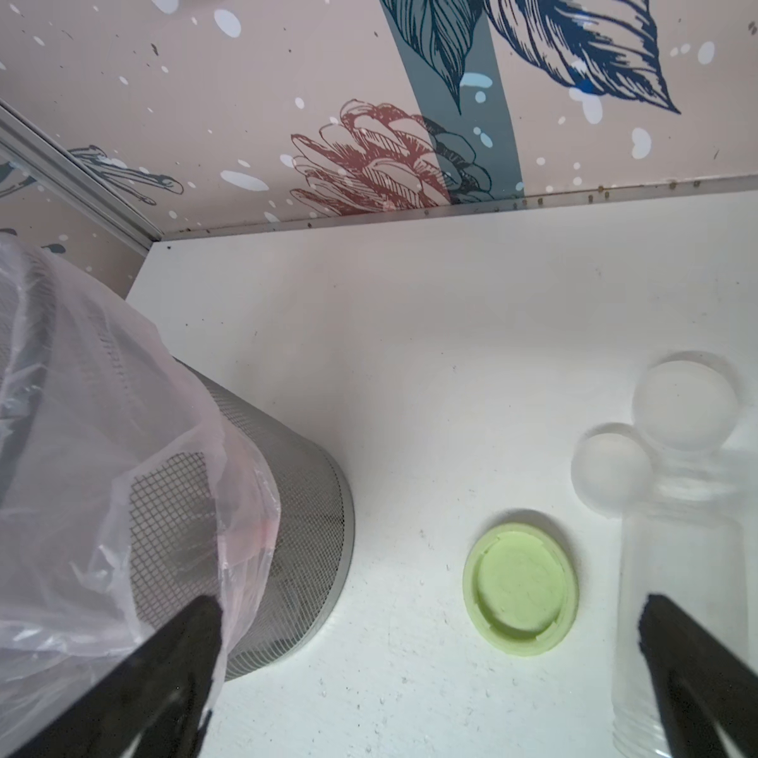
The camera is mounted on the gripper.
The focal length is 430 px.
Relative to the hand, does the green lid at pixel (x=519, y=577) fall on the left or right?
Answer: right
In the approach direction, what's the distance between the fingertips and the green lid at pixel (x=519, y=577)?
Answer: 0.152m
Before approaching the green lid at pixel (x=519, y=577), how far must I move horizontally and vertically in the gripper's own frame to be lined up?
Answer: right by 0.065m, down by 0.172m
